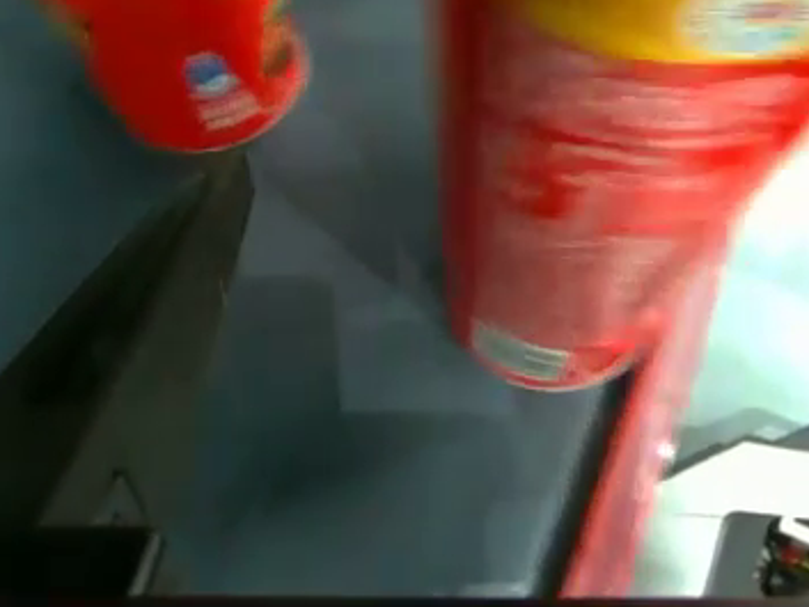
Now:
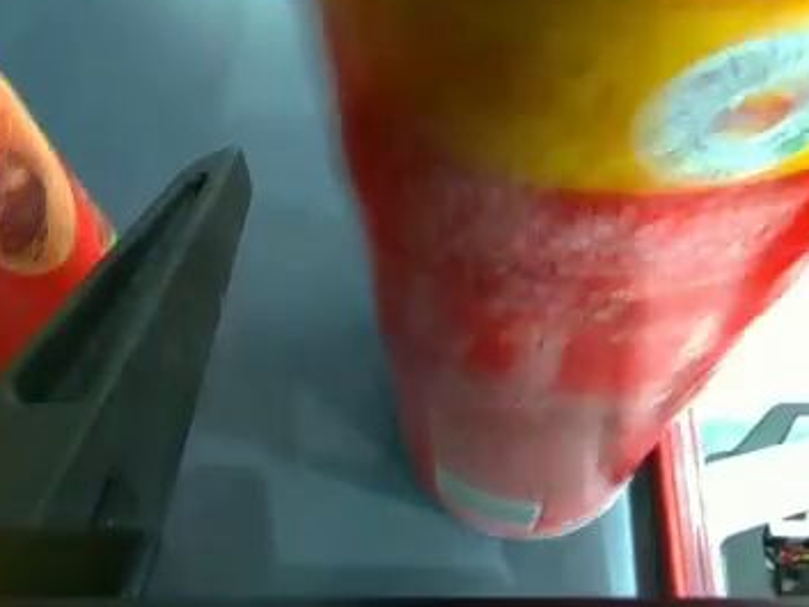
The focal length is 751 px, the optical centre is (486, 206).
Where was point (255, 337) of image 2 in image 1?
[364, 119]
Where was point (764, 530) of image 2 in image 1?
[773, 521]
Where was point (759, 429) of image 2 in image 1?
[807, 432]
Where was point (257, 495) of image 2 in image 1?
[324, 234]
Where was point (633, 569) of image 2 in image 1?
[592, 404]
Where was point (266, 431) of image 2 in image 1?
[347, 191]
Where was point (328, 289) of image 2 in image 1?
[434, 102]
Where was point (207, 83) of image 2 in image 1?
out of view
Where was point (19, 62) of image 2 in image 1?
out of view
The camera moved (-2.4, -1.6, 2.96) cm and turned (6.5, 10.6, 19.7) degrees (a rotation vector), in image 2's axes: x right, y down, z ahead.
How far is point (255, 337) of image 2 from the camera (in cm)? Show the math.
Same point in image 1: (364, 119)
Lens distortion: small
Corrected for the turn = (364, 119) rotated by (-6.5, -10.6, -19.7) degrees = (210, 274)
Shift in y = 274 - 337 = -63 px
Pixels from centre = 274 - 206 = 68 px
Depth = (focal length * move down - pixels from centre * move ahead) / shift = (751 * (-1.6) - 68 * 2.96) / (-63) = (-1201.6 - 201.28) / (-63) = -1402.88 / (-63) = 22.3 cm
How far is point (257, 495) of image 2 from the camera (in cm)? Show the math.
Same point in image 1: (324, 234)
Lens distortion: small
Corrected for the turn = (324, 234) rotated by (-6.5, -10.6, -19.7) degrees = (206, 405)
Shift in y = 405 - 495 = -90 px
Pixels from centre = 405 - 206 = 199 px
Depth = (focal length * move down - pixels from centre * move ahead) / shift = (751 * (-1.6) - 199 * 2.96) / (-90) = (-1201.6 - 589.04) / (-90) = -1790.64 / (-90) = 19.9 cm
